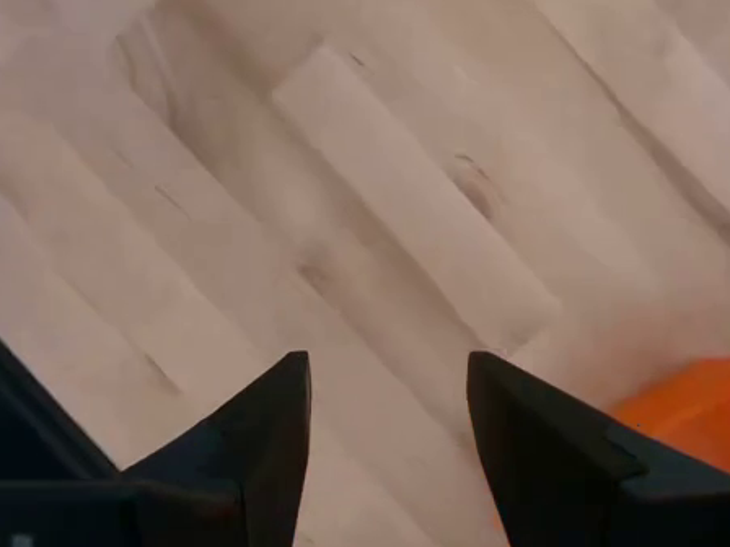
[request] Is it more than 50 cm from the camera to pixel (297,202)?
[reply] No.
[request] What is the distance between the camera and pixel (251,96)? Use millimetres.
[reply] About 280 mm.
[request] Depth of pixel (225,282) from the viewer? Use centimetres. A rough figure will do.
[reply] About 28 cm.
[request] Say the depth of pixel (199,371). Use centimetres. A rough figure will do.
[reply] About 28 cm.
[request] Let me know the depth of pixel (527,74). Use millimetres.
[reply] About 276 mm.
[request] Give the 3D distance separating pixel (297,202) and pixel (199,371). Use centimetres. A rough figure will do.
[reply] About 11 cm.
